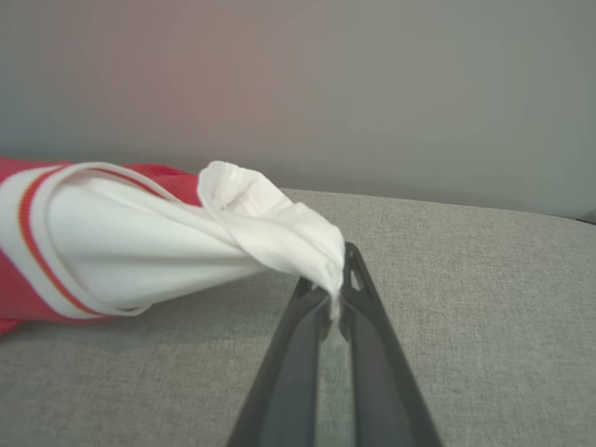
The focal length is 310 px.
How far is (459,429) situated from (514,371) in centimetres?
4.7

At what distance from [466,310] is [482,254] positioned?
0.050 metres

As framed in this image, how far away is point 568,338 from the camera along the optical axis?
165mm

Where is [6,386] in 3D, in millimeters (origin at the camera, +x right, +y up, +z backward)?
(-138, -77, -148)

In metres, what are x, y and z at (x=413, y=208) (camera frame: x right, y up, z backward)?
(0.091, 0.012, -0.232)

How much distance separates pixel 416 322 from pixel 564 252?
0.465 ft

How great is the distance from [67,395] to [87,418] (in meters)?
0.016

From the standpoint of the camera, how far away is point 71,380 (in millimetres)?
150

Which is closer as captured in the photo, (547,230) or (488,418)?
(488,418)

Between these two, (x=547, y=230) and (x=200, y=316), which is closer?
(x=200, y=316)

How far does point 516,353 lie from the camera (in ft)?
0.525

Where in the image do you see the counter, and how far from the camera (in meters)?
[548, 310], 0.177 meters

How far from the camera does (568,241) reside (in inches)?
8.52

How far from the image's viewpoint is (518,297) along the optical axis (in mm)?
181

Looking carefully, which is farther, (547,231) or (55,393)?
(547,231)

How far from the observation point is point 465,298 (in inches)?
7.08

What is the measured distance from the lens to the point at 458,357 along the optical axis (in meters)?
0.158

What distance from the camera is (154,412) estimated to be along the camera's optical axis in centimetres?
14.2

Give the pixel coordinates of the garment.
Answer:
[145, 249]
